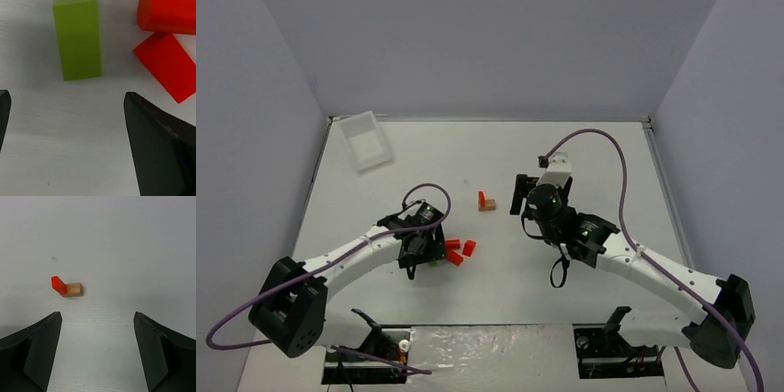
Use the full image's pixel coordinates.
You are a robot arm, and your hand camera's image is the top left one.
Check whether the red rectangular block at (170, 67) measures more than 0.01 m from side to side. yes
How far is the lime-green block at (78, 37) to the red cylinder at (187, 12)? That's roughly 6.2 cm.
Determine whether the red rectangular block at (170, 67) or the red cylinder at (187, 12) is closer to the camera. Closer: the red cylinder
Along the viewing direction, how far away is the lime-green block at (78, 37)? 15.0 cm or so.
